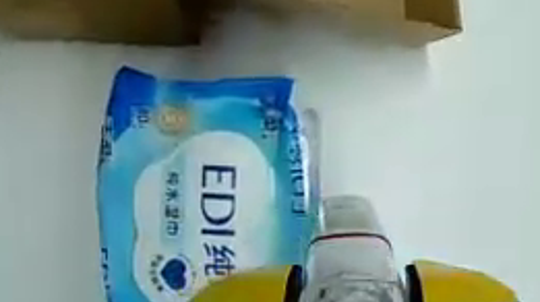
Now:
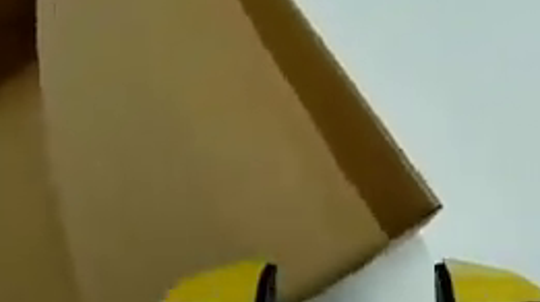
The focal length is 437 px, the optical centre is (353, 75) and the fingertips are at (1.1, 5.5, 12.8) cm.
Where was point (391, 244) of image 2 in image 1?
[401, 45]
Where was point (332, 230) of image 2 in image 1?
out of view
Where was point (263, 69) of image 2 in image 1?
out of view
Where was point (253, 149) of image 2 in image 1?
out of view
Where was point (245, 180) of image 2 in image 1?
out of view
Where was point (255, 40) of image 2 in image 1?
out of view
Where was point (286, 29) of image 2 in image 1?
out of view
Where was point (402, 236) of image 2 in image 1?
[420, 32]
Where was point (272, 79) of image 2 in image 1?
out of view
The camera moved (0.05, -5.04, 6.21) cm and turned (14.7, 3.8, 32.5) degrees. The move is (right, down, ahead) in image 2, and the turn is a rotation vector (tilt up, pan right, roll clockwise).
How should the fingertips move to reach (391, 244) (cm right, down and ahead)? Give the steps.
Same point in image 1: (401, 45)
Lens distortion: too large to triangulate
Depth by eye ~ 19.7 cm
Right of the camera ~ 1.8 cm
Down from the camera ~ 8.1 cm
From the fingertips = (right, down, depth) - fingertips = (1.8, 8.1, 19.7) - (1.1, 5.5, 12.8) = (0.7, 2.6, 6.9) cm
Would the fingertips close on that exact spot? no
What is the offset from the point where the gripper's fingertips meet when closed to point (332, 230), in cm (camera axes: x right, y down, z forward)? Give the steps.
Same point in image 1: out of view, so can't triangulate
Depth by eye ~ 21.1 cm
Right of the camera ~ -1.1 cm
Down from the camera ~ 7.9 cm
From the fingertips = (right, down, depth) - fingertips = (-1.1, 7.9, 21.1) - (1.1, 5.5, 12.8) = (-2.2, 2.4, 8.3) cm
Would the fingertips close on that exact spot? no
